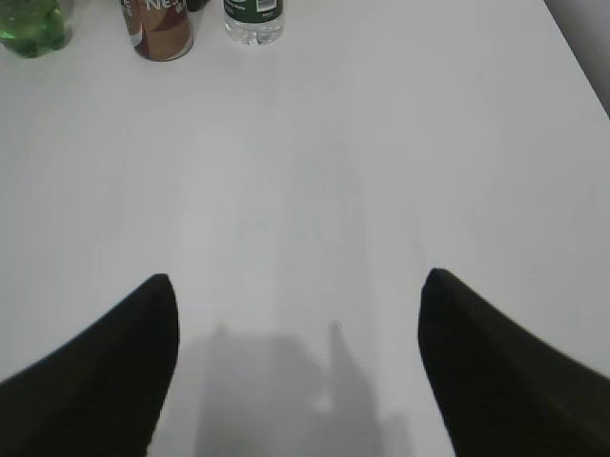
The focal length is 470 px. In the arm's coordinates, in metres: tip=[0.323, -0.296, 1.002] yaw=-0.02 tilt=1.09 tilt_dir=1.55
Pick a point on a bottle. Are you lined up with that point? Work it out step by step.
Bottle: pixel (253, 21)
Going straight down, the gripper lands at: (298, 426)
Offset right in the picture ≈ -0.033 m
Offset up in the picture ≈ 0.276 m
Picture right, in the arm's axes = (cos(yaw), sin(yaw)) = (cos(-0.02), sin(-0.02)) = (1.000, -0.020)
Picture up, in the arm's axes = (-sin(yaw), cos(yaw)) = (0.020, 1.000)
Move = offset right · picture right + offset up · picture up = -0.033 · (1.000, -0.020) + 0.276 · (0.020, 1.000) = (-0.027, 0.277) m
Goal = tip + move = (0.323, -0.296) + (-0.027, 0.277) = (0.296, -0.019) m
Length of the move = √((-0.027)² + 0.277²) = 0.278 m
Lined up (within 0.02 m)? 0.278 ≥ 0.02, so no
